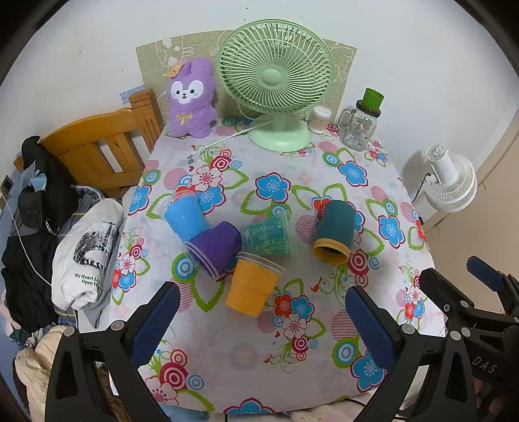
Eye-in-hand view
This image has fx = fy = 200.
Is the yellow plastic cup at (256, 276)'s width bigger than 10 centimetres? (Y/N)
N
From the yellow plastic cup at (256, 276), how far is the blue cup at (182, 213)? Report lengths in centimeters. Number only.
16.0
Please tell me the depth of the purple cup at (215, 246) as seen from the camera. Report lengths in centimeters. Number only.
28.6
